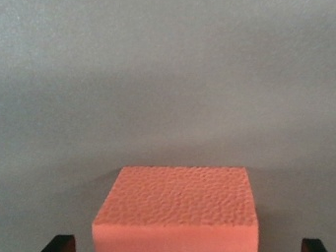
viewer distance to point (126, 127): 18.4 centimeters
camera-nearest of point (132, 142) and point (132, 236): Point (132, 236)
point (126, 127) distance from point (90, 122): 1.7 centimeters
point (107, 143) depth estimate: 18.7 centimeters
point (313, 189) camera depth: 18.1 centimeters
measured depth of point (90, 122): 18.6 centimeters
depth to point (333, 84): 16.8 centimeters
